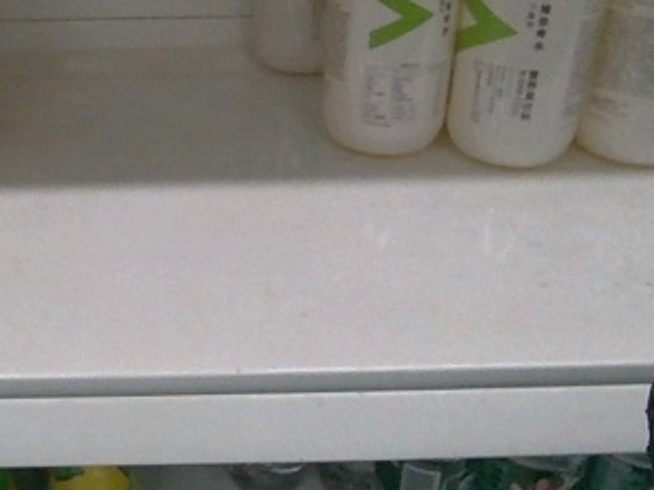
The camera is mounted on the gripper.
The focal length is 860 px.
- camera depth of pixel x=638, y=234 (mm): 410
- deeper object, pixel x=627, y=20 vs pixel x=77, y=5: pixel x=77, y=5
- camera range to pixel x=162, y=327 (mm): 334
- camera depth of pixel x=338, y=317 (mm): 346
